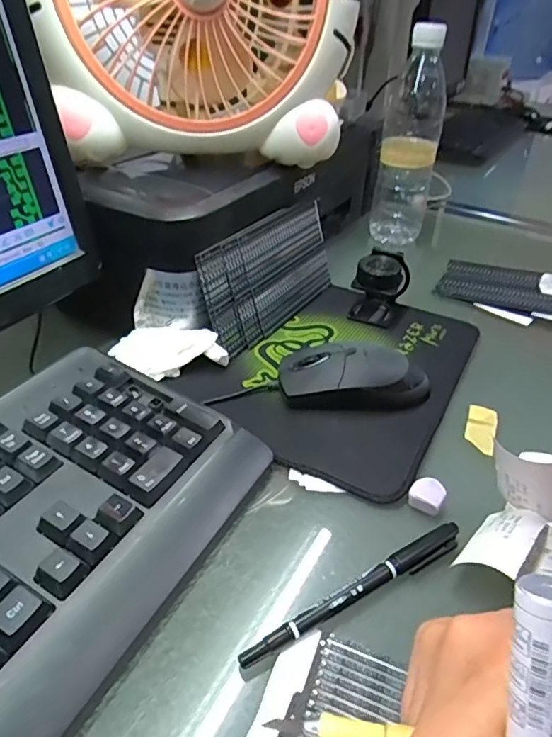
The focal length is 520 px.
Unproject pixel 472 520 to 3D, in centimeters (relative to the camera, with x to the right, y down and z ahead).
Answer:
(11.9, 9.2, 31.7)

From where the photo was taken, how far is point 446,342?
47.3 cm

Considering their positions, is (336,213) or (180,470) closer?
(180,470)

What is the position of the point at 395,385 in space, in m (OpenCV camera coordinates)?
(0.088, 0.013, 0.384)

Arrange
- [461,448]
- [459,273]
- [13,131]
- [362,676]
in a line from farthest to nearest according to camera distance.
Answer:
[459,273], [461,448], [13,131], [362,676]

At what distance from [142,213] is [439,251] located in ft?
2.06

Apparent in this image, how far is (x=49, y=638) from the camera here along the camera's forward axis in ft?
0.75

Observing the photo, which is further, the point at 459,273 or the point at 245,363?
the point at 459,273

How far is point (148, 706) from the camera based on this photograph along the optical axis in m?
0.23

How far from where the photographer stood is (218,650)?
24.7 centimetres

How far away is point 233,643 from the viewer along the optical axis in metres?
0.25

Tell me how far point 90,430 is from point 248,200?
0.22m

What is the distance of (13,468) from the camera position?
0.28 meters

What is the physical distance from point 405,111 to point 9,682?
60.6 centimetres

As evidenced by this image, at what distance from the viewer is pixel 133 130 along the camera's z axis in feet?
1.33

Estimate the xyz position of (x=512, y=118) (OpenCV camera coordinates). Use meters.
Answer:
(0.602, -0.636, 1.333)

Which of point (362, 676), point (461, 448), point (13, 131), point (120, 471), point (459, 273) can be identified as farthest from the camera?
point (459, 273)

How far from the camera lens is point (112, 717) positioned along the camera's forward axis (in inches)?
8.74

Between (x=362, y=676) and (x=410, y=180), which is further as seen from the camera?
(x=410, y=180)

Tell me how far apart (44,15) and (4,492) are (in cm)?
31.4

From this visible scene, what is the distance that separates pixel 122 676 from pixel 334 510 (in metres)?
0.14

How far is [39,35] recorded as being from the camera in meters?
0.36
